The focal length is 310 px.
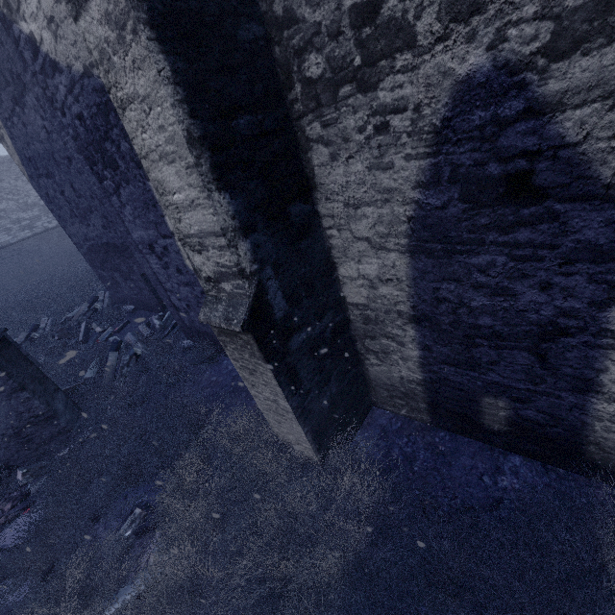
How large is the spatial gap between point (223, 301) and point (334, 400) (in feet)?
5.60

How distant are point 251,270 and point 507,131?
5.97 feet

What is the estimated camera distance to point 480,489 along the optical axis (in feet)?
9.72

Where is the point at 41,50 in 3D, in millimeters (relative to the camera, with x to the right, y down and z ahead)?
(-3379, -3269, 3910)

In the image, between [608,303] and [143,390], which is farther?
[143,390]

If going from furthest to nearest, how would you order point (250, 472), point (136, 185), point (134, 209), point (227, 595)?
point (134, 209) > point (136, 185) > point (250, 472) > point (227, 595)

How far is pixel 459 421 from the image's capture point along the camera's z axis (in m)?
3.34

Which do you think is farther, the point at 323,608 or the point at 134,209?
the point at 134,209

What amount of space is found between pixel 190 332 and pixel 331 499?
4.80 m

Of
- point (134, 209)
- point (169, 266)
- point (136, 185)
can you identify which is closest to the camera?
point (136, 185)

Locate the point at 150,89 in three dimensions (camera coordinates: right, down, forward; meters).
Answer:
(-0.91, -1.26, 1.78)

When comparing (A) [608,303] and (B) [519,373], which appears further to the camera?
(B) [519,373]

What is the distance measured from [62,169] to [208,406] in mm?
6881

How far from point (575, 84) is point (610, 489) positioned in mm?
2883

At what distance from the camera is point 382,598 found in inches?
91.4

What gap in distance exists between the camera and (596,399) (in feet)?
7.63

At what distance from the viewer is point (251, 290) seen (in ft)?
7.74

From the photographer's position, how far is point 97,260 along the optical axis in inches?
382

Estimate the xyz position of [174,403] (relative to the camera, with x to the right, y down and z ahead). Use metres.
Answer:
(-2.33, 1.68, 5.39)

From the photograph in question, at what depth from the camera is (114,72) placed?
188 centimetres

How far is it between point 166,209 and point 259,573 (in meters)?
3.16

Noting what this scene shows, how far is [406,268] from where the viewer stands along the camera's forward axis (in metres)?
2.63

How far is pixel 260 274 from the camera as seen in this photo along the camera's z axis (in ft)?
7.92
